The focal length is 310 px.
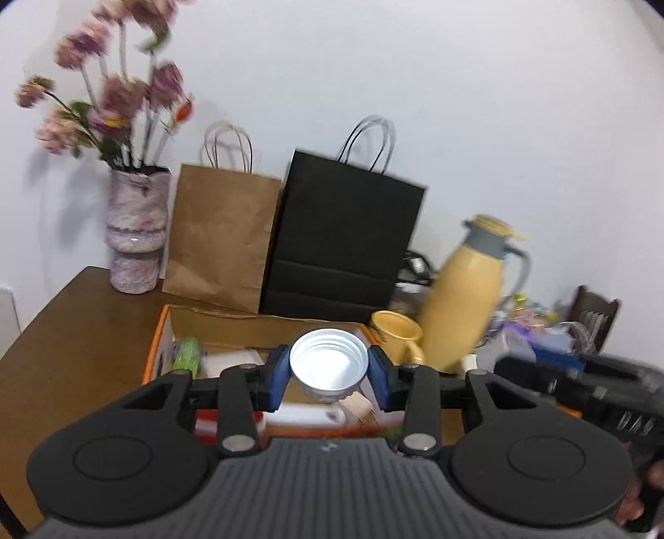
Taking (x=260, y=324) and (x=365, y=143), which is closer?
(x=260, y=324)

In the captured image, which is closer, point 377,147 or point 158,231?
point 158,231

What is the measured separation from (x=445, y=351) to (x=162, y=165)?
0.673 m

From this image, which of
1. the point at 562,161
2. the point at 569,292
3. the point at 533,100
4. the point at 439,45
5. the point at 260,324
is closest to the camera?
the point at 260,324

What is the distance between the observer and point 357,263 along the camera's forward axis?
1.926 ft

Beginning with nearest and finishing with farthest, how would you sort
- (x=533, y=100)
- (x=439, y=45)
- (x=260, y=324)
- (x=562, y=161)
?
(x=260, y=324), (x=439, y=45), (x=533, y=100), (x=562, y=161)

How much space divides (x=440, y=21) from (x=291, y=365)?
778 mm

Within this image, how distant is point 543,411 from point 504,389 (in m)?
0.020

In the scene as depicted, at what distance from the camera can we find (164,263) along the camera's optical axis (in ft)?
1.955

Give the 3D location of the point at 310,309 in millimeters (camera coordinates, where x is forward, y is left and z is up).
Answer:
(605, 39, -64)

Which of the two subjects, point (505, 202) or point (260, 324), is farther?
point (505, 202)

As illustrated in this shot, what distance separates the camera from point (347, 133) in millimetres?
588

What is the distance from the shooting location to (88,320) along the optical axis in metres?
0.409

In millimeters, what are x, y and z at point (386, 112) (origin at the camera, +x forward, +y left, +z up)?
(583, -119, 347)

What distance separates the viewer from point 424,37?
51.7cm

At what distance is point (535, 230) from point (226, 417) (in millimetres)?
975

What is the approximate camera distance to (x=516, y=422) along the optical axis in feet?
0.198

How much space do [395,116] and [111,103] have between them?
1.768 ft

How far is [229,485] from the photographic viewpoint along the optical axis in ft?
0.148

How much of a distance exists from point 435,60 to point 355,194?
391 mm

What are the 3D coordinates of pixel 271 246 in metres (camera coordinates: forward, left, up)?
(0.598, 0.116, 0.059)

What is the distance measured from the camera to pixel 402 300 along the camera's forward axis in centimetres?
64.5

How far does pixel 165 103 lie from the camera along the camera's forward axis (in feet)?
1.146
